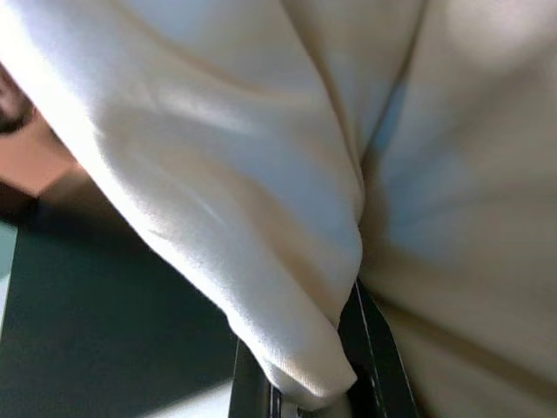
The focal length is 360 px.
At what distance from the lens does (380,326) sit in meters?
0.070

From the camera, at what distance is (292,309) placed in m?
0.060

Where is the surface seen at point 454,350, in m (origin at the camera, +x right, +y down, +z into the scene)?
(0.038, 0.031, 0.078)

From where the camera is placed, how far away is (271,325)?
5.8 cm

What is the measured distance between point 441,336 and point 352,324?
0.082ft

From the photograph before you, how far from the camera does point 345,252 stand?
0.069 metres

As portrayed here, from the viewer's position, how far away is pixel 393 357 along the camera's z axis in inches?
2.63

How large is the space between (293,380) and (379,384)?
0.051 feet

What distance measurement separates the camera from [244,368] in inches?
2.50

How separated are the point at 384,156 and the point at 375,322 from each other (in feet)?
0.118

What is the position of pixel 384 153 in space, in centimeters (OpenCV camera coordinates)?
(2.3, -1.2, 8.0)

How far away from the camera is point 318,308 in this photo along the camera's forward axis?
0.064 meters

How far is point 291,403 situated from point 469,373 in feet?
0.132

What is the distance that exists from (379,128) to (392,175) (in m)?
0.011

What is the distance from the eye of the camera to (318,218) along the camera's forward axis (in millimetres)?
67

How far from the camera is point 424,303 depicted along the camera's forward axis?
0.083m

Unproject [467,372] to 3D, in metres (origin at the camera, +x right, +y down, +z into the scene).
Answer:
(0.040, 0.035, 0.076)

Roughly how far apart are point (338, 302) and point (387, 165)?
0.108 feet
